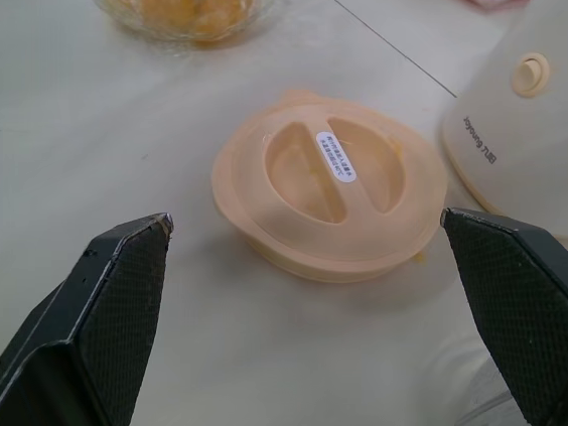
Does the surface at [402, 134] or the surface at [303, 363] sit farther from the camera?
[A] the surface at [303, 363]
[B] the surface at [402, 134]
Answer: B
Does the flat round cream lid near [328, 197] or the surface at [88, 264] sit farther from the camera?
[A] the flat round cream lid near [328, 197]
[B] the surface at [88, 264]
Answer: A
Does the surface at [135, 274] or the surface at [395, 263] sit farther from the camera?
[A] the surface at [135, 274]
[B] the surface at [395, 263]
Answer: B
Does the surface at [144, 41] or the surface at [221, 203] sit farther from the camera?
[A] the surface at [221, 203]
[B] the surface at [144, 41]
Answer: B
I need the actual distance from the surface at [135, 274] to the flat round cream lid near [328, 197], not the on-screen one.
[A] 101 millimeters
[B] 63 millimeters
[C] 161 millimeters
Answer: C
